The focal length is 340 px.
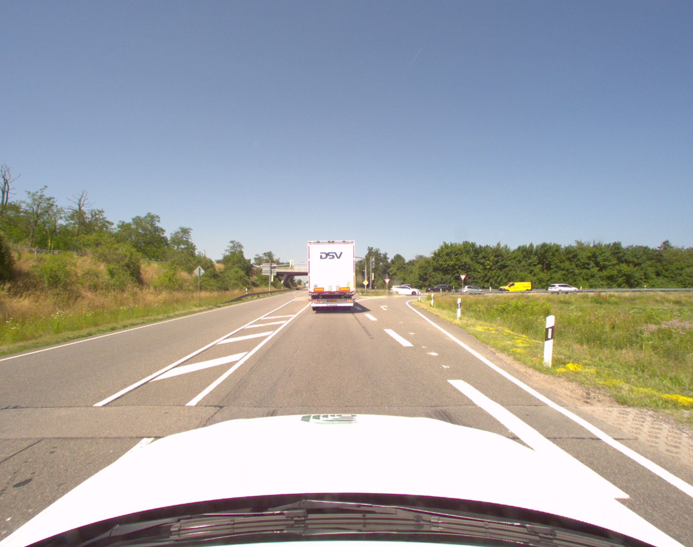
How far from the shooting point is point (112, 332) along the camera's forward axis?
1152 cm

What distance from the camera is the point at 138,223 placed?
7126 centimetres

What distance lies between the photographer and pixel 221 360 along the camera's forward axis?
686cm

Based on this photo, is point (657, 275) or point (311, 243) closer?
point (311, 243)

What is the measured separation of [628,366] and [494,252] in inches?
2779

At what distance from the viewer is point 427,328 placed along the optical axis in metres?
12.2

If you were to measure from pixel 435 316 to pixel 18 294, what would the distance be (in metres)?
20.7

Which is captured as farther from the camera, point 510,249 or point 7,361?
point 510,249

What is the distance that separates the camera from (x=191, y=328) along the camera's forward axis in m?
12.2

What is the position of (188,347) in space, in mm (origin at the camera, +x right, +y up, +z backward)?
(-4002, -1842, -8354)

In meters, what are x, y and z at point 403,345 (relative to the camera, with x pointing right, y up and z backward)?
(1.42, -1.82, -8.78)

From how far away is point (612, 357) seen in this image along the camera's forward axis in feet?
24.3

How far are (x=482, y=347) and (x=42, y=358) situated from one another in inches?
400

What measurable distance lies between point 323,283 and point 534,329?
10.4 metres

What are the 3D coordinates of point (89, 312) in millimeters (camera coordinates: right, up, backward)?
(-10675, -1608, -13479)

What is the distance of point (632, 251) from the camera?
7501 cm

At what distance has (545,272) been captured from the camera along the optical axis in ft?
239

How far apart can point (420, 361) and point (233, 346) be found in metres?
4.61

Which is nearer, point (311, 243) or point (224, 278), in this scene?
point (311, 243)

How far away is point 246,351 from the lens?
7.79 meters

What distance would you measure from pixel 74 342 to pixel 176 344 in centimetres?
337

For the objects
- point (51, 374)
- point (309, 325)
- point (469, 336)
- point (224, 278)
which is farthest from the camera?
point (224, 278)

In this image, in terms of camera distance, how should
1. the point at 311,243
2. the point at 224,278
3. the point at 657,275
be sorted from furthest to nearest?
1. the point at 657,275
2. the point at 224,278
3. the point at 311,243
